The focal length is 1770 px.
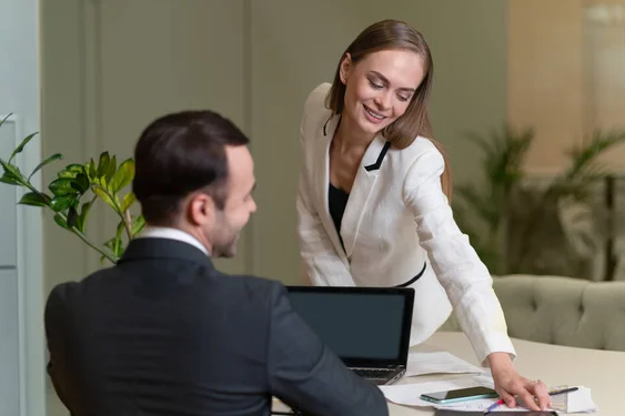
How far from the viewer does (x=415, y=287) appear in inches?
180

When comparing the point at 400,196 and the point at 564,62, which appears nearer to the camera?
the point at 400,196

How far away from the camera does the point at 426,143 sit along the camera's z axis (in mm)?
4243

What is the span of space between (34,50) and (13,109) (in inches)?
7.3

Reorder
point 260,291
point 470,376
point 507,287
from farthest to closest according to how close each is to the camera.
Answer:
point 507,287, point 470,376, point 260,291

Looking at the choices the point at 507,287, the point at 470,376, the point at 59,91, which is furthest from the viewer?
the point at 59,91

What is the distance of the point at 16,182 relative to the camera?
4689 millimetres

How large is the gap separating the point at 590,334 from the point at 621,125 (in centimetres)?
405

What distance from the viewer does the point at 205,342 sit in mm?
2543

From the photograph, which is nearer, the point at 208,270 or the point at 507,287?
the point at 208,270

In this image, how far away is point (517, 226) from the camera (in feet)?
32.0

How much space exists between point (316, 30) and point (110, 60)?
1146 mm

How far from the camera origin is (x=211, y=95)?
29.5 feet

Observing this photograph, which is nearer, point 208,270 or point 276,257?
point 208,270

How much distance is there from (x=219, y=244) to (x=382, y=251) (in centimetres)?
177

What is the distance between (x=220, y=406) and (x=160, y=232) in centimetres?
28

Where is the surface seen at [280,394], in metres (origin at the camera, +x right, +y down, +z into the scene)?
(-0.05, 0.28, 2.63)

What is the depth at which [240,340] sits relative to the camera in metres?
2.55

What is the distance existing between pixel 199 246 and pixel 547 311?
3217 mm

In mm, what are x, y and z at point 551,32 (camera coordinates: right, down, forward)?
(1300, -955, 9664)

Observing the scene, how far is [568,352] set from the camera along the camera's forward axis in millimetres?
4671

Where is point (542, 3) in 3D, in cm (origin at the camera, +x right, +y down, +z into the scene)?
(126, -112, 971)

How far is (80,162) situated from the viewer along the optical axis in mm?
8753
